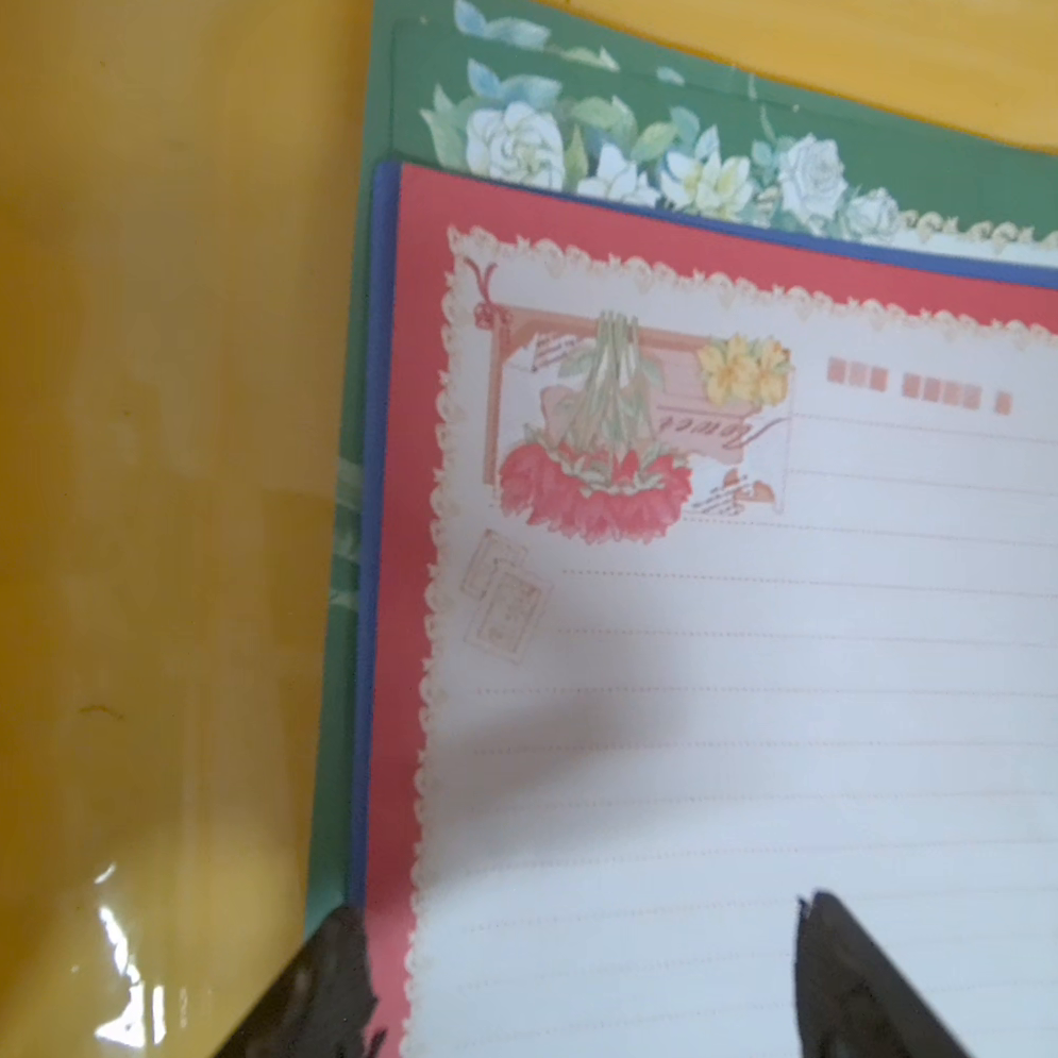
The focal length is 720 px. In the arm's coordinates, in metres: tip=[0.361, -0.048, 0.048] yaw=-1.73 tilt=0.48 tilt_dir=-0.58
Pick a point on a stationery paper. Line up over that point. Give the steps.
Stationery paper: pixel (832, 665)
Where the gripper would land: (557, 848)
Gap right in the image ≈ 0.048 m
Gap up in the image ≈ 0.027 m
Image right, in the arm's axes = (cos(yaw), sin(yaw)) = (cos(-1.73), sin(-1.73)) = (-0.159, -0.987)
Image up, in the arm's axes = (-sin(yaw), cos(yaw)) = (0.987, -0.159)
Move = gap right * image right + gap up * image up = 0.048 * (-0.159, -0.987) + 0.027 * (0.987, -0.159) = (0.019, -0.052) m
Goal = tip + move = (0.361, -0.048) + (0.019, -0.052) = (0.380, -0.100) m
Length of the move = sqrt(0.019^2 + (-0.052)^2) = 0.055 m
Lined up already (within 0.02 m)? 0.055 >= 0.02, so no
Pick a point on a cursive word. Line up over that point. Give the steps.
Cursive word: pixel (721, 422)
Where the gripper would land: (557, 848)
Gap right in the image ≈ 0.027 m
Gap up in the image ≈ 0.065 m
Image right, in the arm's axes = (cos(yaw), sin(yaw)) = (cos(-1.73), sin(-1.73)) = (-0.159, -0.987)
Image up, in the arm's axes = (-sin(yaw), cos(yaw)) = (0.987, -0.159)
Move = gap right * image right + gap up * image up = 0.027 * (-0.159, -0.987) + 0.065 * (0.987, -0.159) = (0.060, -0.037) m
Goal = tip + move = (0.361, -0.048) + (0.060, -0.037) = (0.421, -0.085) m
Length of the move = sqrt(0.060^2 + (-0.037)^2) = 0.070 m
Lined up already (within 0.02 m)? 0.070 >= 0.02, so no
